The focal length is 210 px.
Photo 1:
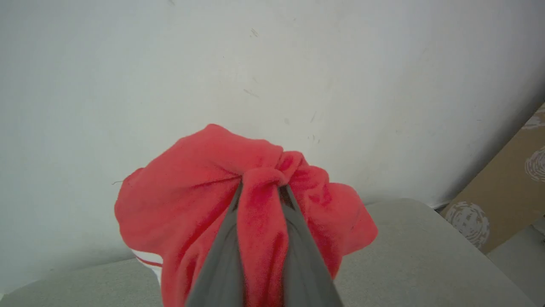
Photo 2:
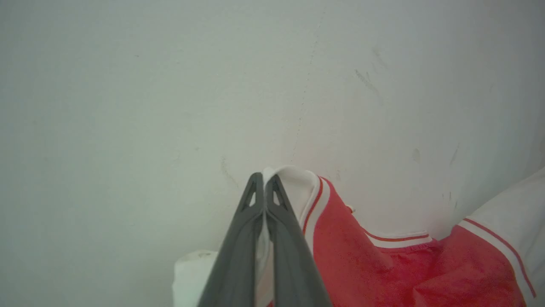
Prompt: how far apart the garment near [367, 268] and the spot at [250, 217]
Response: It's about 8.2 inches.

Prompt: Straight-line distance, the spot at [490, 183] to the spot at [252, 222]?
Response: Close to 13.8 inches.

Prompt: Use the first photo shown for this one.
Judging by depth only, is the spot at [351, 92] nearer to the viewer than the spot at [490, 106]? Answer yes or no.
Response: Yes

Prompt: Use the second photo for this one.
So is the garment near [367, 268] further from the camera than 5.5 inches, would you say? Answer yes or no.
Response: Yes

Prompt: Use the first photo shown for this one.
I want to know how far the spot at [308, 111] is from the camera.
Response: Maybe 18.5 inches.

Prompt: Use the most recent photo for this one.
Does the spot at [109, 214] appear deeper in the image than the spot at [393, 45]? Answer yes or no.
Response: No

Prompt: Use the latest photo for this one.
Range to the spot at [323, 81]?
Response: Looks like 7.2 inches.

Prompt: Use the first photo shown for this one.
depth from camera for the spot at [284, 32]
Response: It's about 13.9 inches away.

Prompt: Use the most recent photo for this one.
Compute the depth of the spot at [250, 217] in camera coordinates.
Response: I'd estimate 2.9 inches.

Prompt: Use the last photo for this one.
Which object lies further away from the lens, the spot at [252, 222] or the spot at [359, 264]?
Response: The spot at [359, 264] is deeper.

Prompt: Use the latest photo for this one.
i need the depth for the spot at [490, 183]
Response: It's 10.4 inches away.

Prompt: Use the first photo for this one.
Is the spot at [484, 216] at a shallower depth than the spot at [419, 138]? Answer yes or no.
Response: No

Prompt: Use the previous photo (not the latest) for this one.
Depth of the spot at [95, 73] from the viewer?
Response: The spot at [95, 73] sits about 11.9 inches away.

